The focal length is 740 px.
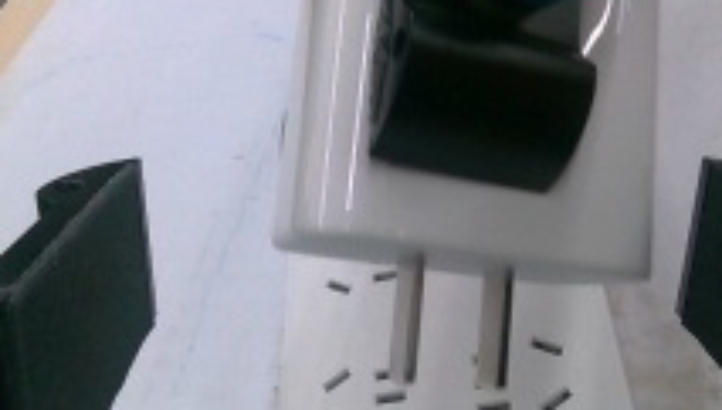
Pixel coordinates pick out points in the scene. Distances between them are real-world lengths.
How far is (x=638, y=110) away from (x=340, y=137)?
4.7 centimetres

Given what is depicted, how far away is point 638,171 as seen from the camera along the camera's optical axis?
0.115 metres

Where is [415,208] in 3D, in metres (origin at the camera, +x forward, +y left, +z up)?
(0.109, -0.008, 0.000)

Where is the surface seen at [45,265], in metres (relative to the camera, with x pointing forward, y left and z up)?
(0.077, 0.033, -0.006)

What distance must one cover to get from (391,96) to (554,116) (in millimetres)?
23

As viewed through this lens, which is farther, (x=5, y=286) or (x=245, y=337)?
(x=245, y=337)

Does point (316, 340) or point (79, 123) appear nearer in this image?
point (316, 340)

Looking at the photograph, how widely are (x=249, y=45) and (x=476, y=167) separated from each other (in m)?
0.260

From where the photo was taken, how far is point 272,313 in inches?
9.82

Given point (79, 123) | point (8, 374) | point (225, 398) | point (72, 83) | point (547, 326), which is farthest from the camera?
point (72, 83)

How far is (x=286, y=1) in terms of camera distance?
36.0 centimetres

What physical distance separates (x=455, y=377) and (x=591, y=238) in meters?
0.079

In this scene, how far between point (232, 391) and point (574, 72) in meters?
0.170

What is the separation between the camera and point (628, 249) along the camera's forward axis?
0.374ft

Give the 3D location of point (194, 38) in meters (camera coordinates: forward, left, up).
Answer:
(0.370, 0.084, 0.084)

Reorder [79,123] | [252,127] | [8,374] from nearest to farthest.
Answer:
[8,374], [252,127], [79,123]

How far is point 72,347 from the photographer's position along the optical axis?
83mm

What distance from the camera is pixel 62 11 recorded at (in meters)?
0.441

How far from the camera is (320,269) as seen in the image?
8.45 inches

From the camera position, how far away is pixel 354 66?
0.111 m

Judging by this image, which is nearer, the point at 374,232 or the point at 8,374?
the point at 8,374

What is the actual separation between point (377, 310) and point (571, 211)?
96 millimetres

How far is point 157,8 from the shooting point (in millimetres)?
401
